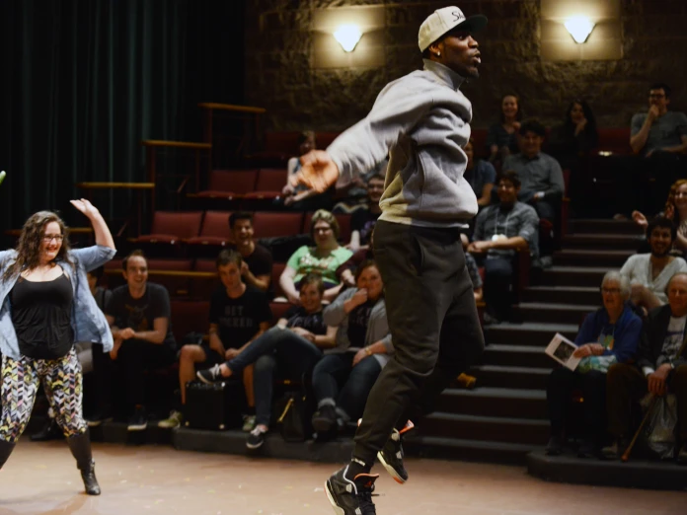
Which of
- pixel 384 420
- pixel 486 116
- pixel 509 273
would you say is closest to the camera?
pixel 384 420

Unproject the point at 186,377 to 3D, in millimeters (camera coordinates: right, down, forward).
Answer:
(-969, 738, 6922)

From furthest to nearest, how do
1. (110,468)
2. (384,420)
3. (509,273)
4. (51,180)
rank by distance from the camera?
1. (51,180)
2. (509,273)
3. (110,468)
4. (384,420)

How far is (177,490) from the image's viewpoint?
18.1 feet

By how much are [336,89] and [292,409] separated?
536cm

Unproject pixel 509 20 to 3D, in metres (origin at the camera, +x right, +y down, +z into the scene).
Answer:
(1.55, -2.21, 10.48)

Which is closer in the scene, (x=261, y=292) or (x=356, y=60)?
(x=261, y=292)

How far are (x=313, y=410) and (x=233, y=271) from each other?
109 centimetres

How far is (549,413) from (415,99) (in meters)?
3.39

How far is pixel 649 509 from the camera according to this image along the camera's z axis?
16.8 feet

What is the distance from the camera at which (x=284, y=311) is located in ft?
23.9

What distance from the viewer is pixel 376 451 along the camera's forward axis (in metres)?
3.30

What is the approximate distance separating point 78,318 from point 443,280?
260 centimetres

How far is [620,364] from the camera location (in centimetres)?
583

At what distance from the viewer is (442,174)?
323 cm

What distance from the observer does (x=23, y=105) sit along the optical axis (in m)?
8.49

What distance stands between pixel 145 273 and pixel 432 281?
414 cm

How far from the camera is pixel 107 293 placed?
738 cm

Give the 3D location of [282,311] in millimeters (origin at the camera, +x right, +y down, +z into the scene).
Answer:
(-394, 349, 7295)

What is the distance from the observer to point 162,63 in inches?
396

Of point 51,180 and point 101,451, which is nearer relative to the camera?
point 101,451

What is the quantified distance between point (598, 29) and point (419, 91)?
750cm

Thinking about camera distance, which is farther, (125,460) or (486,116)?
(486,116)
